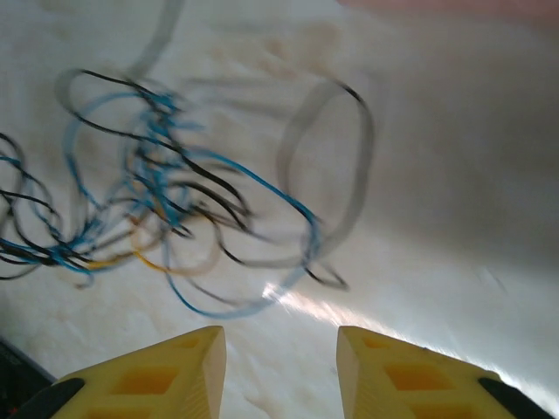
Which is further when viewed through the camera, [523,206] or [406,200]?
[406,200]

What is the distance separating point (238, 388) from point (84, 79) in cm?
23.7

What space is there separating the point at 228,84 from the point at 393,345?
6.25 inches

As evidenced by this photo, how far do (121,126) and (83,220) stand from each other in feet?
0.273

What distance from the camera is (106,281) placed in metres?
0.253

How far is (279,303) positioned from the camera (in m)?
0.184

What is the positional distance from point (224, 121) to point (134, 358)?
144 mm

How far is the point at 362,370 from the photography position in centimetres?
6.8

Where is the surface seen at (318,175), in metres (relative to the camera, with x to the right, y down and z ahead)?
(0.019, -0.018, 0.167)

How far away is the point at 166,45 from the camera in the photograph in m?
0.207

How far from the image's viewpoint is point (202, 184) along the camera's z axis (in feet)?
0.663

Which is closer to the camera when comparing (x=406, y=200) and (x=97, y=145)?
(x=406, y=200)

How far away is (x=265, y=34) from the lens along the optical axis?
174mm

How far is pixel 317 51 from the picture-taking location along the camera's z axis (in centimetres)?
16.2

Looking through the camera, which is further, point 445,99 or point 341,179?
point 341,179

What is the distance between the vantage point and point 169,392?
61 millimetres

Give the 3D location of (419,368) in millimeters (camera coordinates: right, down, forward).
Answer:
(29, 32, 71)
